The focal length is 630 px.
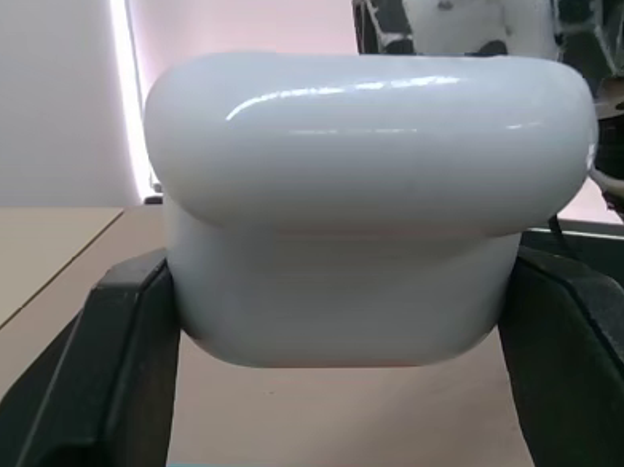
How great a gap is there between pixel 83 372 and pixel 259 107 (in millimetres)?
34

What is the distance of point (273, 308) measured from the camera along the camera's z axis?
0.288ft

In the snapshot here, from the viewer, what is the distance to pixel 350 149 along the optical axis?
0.069 meters

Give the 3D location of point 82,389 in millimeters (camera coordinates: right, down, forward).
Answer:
(-23, 16, 62)

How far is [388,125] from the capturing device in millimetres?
69

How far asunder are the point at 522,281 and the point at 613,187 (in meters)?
0.251

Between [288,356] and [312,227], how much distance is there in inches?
1.06

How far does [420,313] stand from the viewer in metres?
0.089

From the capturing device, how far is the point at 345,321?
0.294 feet

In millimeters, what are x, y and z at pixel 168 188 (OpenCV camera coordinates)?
(-17, -5, 74)

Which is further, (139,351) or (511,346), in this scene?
(511,346)

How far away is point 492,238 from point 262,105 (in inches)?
1.40

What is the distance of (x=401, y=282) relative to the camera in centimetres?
8.7

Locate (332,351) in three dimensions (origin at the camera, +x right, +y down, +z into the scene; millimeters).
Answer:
(3, 17, 93)

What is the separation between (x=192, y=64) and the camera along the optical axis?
0.240 ft

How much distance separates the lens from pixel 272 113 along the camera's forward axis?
0.224 ft

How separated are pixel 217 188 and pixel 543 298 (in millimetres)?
45

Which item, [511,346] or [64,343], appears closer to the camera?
[64,343]

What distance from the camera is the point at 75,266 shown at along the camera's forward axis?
59.0cm

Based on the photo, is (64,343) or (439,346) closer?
(64,343)

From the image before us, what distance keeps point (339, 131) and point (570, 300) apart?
35 millimetres
